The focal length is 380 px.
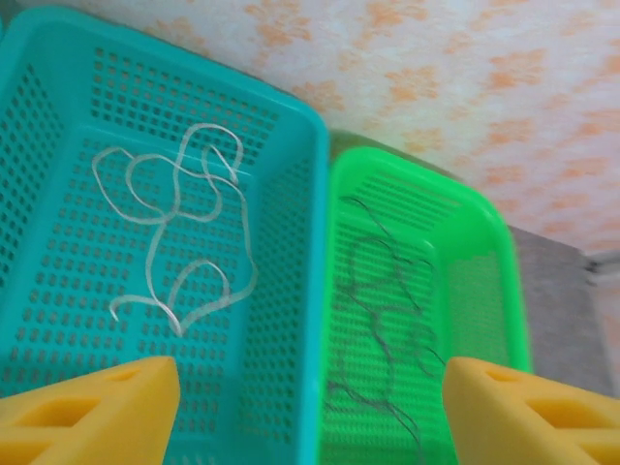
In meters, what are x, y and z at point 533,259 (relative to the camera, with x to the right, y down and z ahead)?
(0.389, 0.044, 0.645)

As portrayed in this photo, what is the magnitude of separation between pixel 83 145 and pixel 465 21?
1.182 ft

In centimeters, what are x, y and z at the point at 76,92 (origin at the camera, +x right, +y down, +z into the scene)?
(-20.5, -12.6, 33.8)

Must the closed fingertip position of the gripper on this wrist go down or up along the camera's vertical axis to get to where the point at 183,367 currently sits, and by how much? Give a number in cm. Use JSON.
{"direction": "down", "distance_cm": 8.6}

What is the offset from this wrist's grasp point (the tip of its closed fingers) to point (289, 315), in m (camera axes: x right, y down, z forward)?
(-0.015, 0.034, 0.228)

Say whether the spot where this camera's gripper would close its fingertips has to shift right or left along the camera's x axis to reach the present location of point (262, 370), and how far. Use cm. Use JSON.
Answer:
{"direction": "left", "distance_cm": 3.9}

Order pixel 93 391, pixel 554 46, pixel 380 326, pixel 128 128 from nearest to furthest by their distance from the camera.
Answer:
pixel 93 391 → pixel 554 46 → pixel 128 128 → pixel 380 326

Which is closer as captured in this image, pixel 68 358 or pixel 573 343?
pixel 68 358

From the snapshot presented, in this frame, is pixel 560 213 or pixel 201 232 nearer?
pixel 201 232

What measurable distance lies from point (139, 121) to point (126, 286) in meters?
0.160

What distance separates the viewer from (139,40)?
31.4 cm

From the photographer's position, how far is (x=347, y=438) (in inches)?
15.25

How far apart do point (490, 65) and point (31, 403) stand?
0.401 metres

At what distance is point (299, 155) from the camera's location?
0.384 m

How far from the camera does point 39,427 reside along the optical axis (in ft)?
0.203

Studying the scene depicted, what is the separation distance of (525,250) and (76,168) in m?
0.662

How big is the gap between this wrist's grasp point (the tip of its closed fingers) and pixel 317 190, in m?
0.263

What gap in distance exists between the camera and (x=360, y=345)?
42.9 centimetres

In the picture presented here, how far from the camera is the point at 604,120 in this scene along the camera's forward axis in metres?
0.406

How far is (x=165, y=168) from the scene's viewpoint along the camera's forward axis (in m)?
0.394

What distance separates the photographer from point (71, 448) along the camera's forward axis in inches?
2.20

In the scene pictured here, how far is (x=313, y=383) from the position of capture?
285mm

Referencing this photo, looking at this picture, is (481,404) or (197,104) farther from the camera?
(197,104)

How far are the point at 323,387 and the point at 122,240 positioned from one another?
0.225 m

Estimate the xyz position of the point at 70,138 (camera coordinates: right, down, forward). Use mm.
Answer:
(-222, -90, 357)

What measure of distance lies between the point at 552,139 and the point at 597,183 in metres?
0.147

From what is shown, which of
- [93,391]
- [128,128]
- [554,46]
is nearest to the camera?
[93,391]
